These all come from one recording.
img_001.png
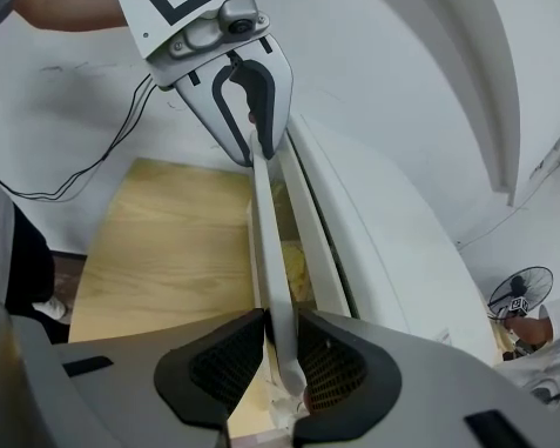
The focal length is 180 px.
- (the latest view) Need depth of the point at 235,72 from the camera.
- 5.2 inches
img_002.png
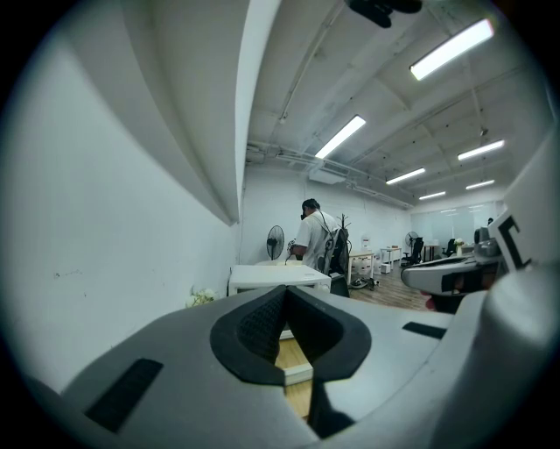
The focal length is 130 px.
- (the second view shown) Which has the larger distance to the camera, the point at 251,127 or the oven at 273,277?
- the point at 251,127
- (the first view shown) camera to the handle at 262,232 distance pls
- 5.1 inches
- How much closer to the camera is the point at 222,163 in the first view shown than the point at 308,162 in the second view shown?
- 108.0 inches
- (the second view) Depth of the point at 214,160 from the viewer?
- 19.2 inches
